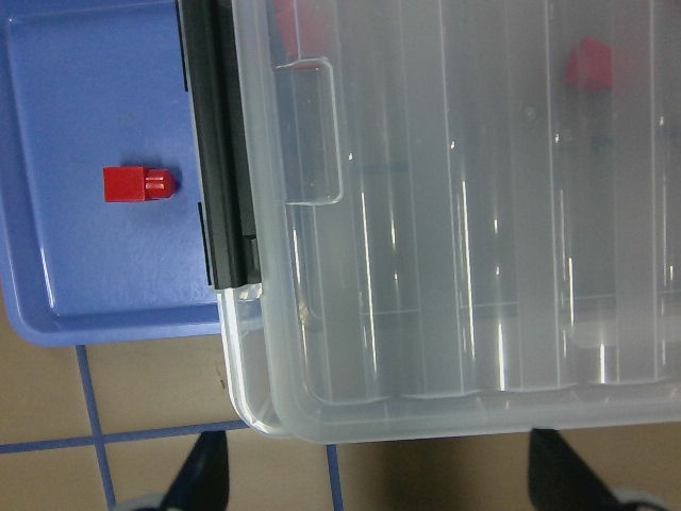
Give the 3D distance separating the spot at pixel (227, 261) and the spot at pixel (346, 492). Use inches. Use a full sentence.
Taking depth into account, the spot at pixel (227, 261) and the spot at pixel (346, 492) are 12.9 inches apart.
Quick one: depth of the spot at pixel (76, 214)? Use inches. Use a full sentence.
The spot at pixel (76, 214) is at a depth of 18.9 inches.
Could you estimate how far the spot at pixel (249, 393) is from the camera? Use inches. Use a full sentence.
From the lens, the spot at pixel (249, 393) is about 12.5 inches away.
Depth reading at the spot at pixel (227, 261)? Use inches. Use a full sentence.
Measured from the camera, the spot at pixel (227, 261) is 12.0 inches away.
